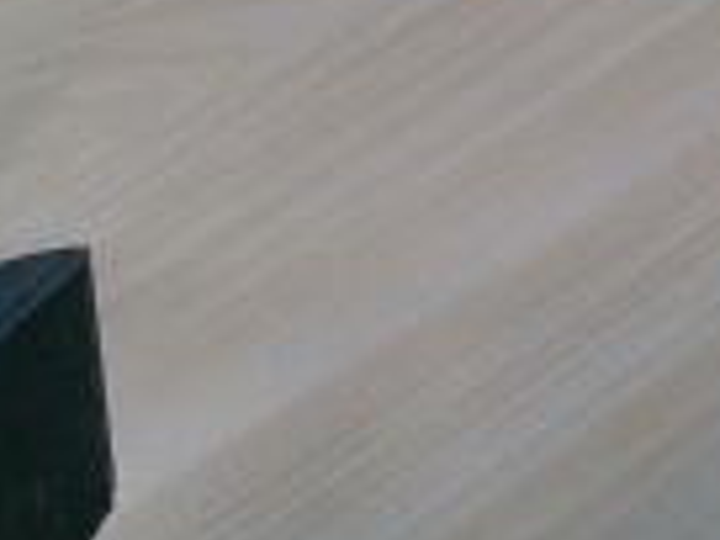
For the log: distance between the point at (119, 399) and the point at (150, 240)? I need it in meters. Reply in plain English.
~0.042 meters
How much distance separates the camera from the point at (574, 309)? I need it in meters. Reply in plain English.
Around 0.238 meters.
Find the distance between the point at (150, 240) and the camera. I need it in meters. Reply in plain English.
0.264 meters, roughly.
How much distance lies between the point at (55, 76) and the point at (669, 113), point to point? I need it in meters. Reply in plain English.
0.157 meters or so.
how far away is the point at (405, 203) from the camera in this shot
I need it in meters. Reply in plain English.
That's 0.262 meters.
